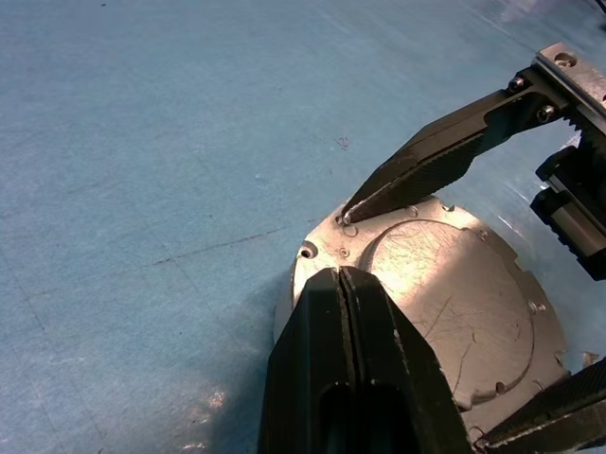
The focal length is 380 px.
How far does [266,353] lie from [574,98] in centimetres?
13.7

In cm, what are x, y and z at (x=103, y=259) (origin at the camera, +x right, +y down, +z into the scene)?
(-7.4, 1.1, 13.6)

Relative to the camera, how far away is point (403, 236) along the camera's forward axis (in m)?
0.120

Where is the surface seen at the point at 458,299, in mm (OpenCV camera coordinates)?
(46, 21, 112)

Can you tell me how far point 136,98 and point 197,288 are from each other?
0.114 metres

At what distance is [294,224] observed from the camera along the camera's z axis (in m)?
0.173

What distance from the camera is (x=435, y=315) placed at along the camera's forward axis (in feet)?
0.350

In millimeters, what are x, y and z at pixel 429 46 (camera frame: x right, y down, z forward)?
(122, -178, 361)

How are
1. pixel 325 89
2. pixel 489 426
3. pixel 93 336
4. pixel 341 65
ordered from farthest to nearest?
pixel 341 65
pixel 325 89
pixel 93 336
pixel 489 426

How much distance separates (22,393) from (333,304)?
9.6 cm

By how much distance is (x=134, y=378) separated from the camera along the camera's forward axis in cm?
11.6

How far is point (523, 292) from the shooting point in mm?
118

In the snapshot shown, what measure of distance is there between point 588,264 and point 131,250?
17.2cm

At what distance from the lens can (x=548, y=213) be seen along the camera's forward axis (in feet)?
0.478

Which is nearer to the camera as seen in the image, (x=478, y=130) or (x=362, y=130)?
(x=478, y=130)

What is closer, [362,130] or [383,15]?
[362,130]

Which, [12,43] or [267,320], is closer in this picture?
[267,320]

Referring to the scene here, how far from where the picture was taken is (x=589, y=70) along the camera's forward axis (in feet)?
0.405

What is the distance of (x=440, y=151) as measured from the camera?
0.126 m

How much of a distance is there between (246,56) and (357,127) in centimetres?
8.9

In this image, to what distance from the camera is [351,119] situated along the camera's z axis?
239 millimetres

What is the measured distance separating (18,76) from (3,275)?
0.369ft

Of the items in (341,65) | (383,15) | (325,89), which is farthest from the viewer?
(383,15)
